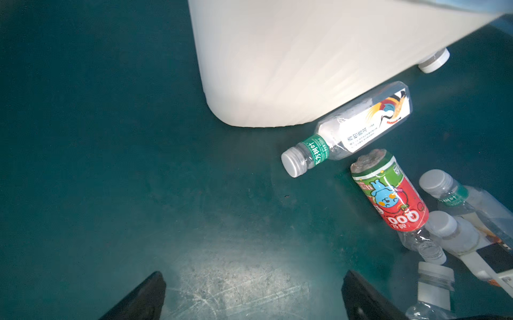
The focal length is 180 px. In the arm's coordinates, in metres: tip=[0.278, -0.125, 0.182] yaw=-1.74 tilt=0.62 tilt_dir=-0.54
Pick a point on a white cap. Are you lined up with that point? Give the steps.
White cap: pixel (435, 181)
Going straight down, the gripper lands at: (224, 218)
Error right in the image ~ 0.359 m
Error up in the image ~ 0.051 m
Image right, in the arm's axes = (cos(yaw), sin(yaw)) = (cos(-1.74), sin(-1.74)) = (-0.168, -0.986)
Image up, in the arm's axes = (-sin(yaw), cos(yaw)) = (0.986, -0.168)
Move = error right * image right + error up * image up = 0.359 * (-0.168, -0.986) + 0.051 * (0.986, -0.168) = (-0.010, -0.363) m
Goal = tip + move = (0.278, -0.125) + (-0.010, -0.363) = (0.268, -0.488) m
Length of the move = sqrt((-0.010)**2 + (-0.363)**2) = 0.363 m
Lined up (within 0.02 m)? 0.363 >= 0.02, so no
